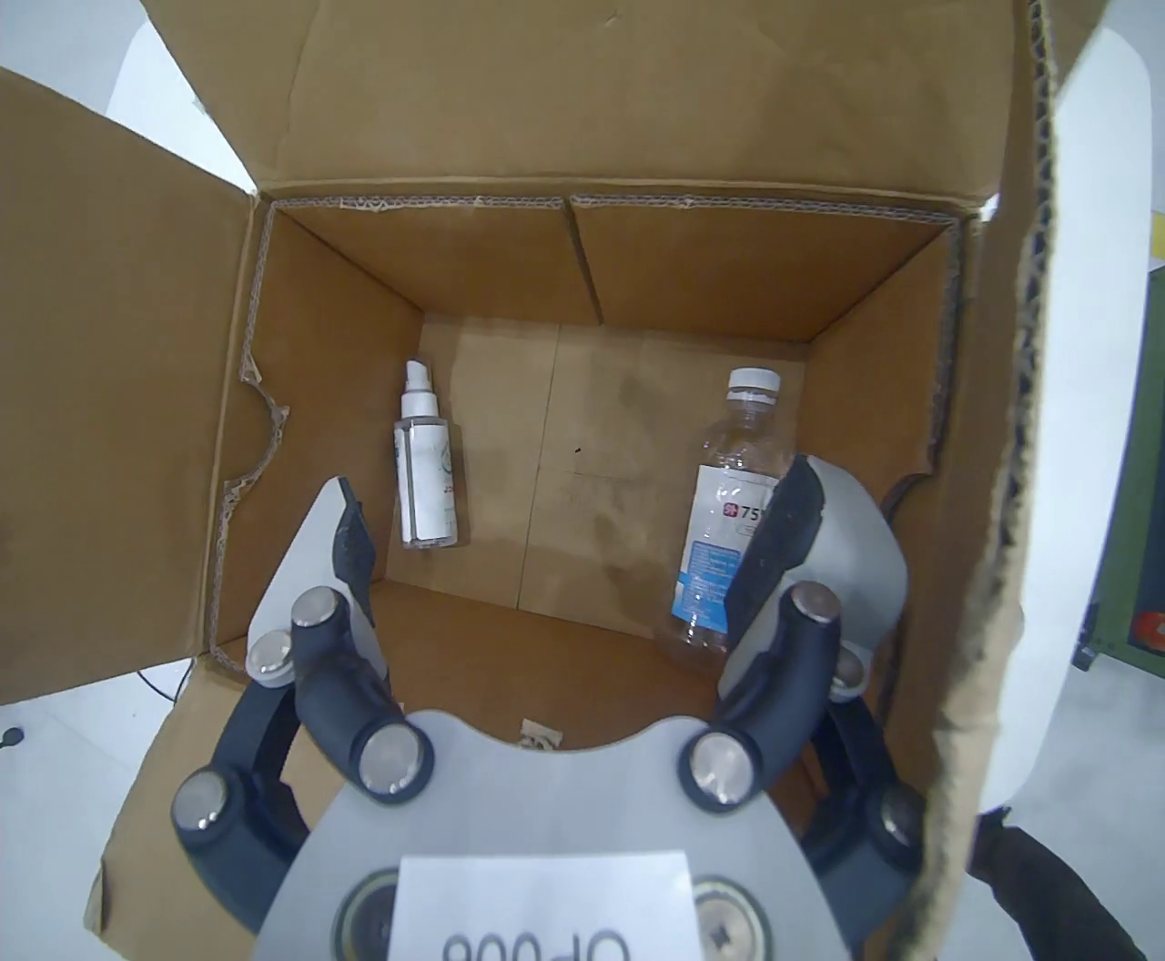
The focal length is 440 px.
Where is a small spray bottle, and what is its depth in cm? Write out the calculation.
Location: (426, 473)
Endpoints: (418, 358), (430, 548)
Apparent size = sqrt((430 - 418)**2 + (548 - 358)**2) = 190 px
Physical size ~ 13.9 cm
Depth = focal length * physical size / apparent size = 440 * 13.9 / 190 = 32.2 cm
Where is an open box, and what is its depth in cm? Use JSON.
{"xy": [691, 107], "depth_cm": 13.5}
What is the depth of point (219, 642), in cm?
21.7
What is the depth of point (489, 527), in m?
0.339
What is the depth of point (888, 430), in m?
0.175
